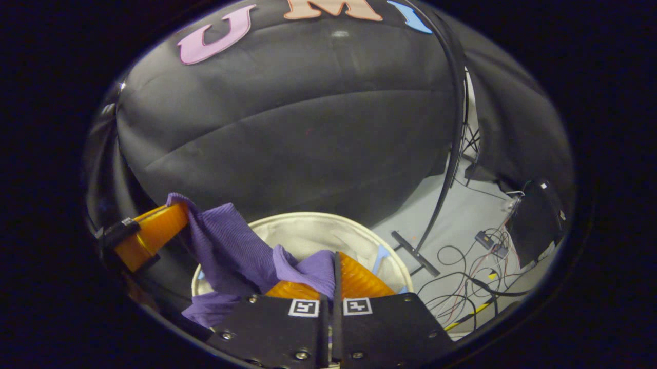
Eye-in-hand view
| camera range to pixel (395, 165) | 62.2 cm |
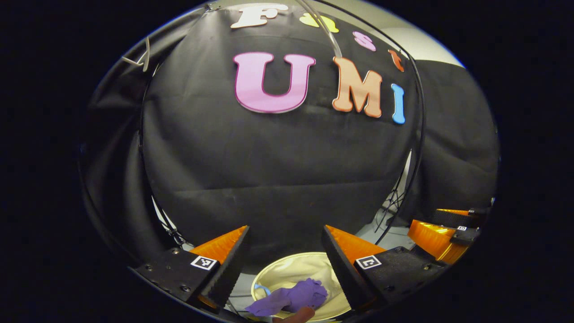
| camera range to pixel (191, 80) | 32.5 cm |
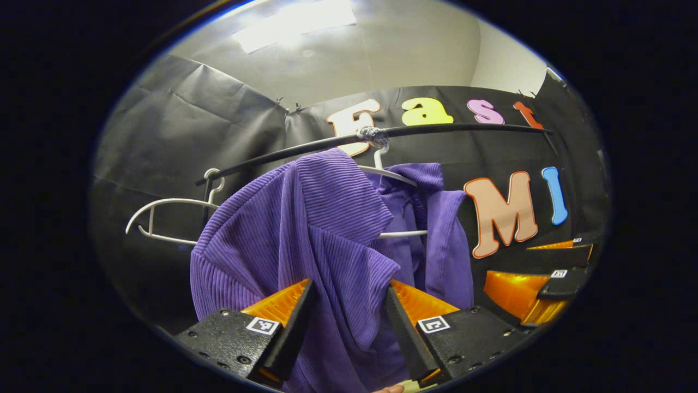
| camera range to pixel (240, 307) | 8.1 cm |
